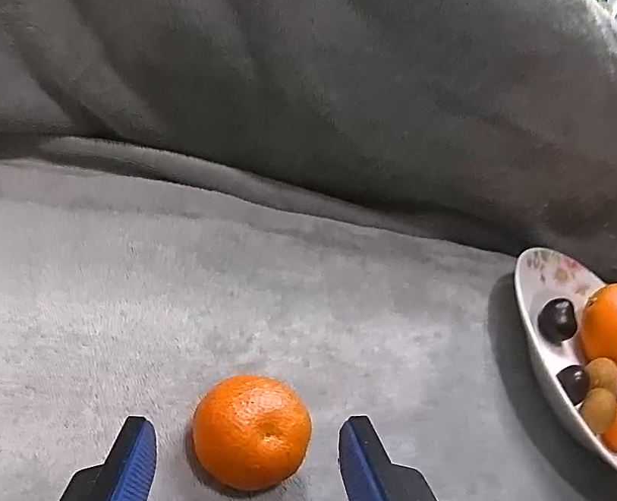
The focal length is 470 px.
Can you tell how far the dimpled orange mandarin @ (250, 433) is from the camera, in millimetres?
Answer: 126
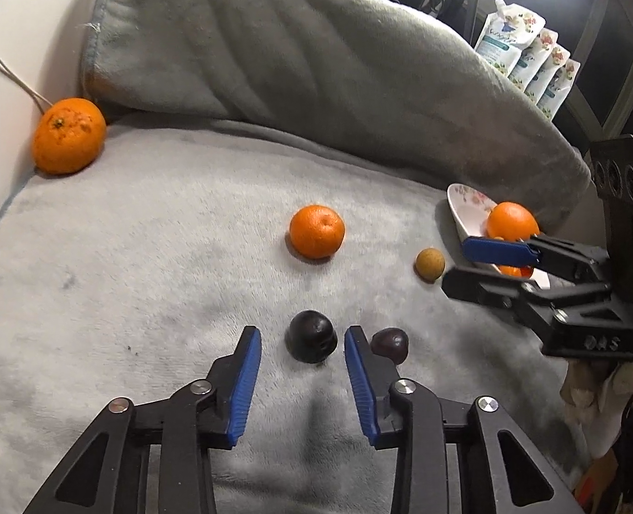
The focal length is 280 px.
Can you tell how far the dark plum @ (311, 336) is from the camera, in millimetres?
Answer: 137
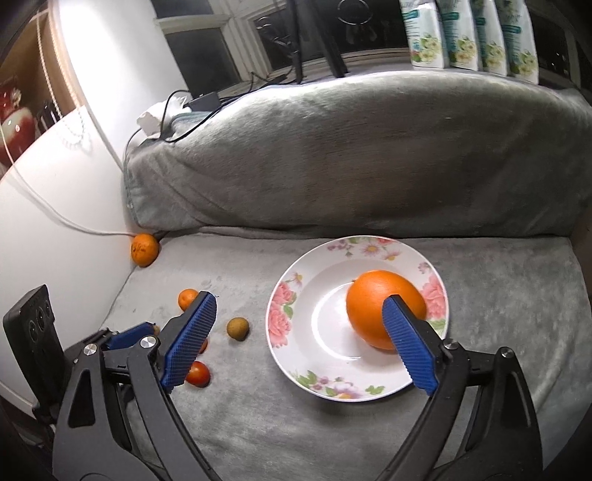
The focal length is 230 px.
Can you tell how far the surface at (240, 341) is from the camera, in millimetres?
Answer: 243
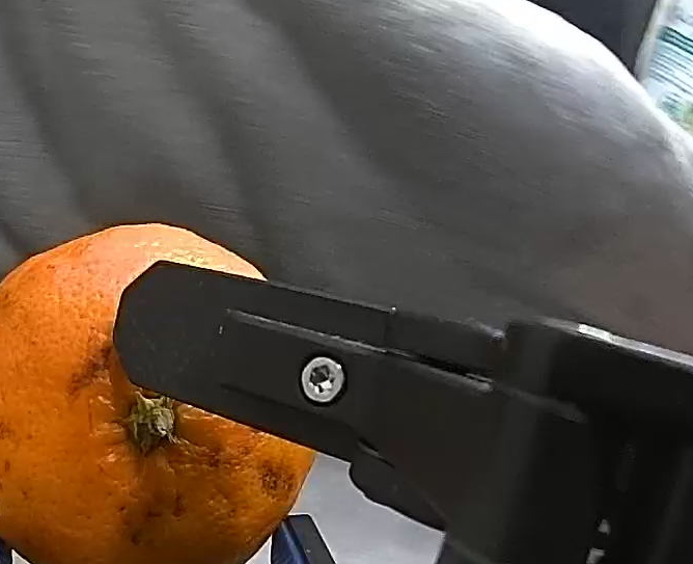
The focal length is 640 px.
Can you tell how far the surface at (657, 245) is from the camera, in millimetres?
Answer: 284
